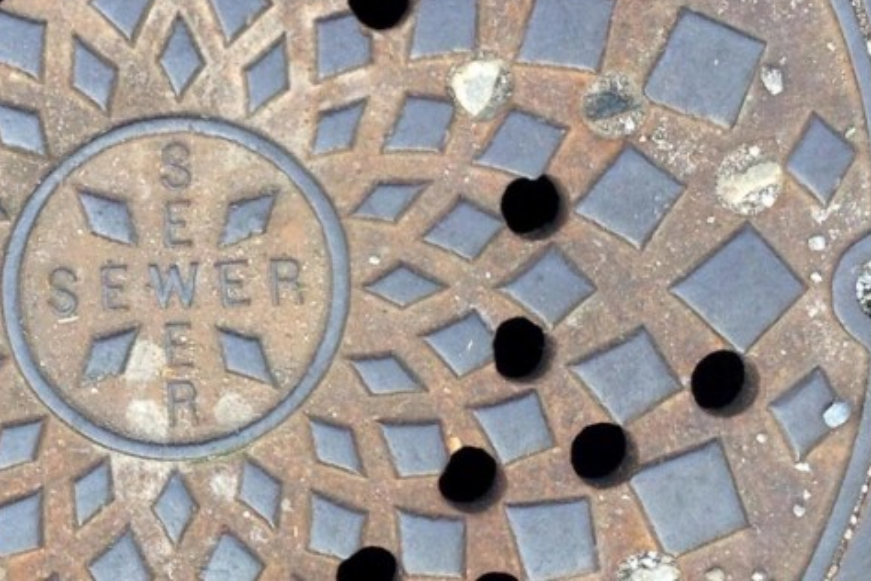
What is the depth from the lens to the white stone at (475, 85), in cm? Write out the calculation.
Opposite edges: (449, 86), (509, 86)
Actual span parallel to the image plane ≈ 2.4 cm
Span in pixels = 509 - 449 = 60 px
Focal length ≈ 2130 px
Distance from the camera = focal length * actual span / span in pixels = 2130 * 2.4 / 60 = 85.2 cm
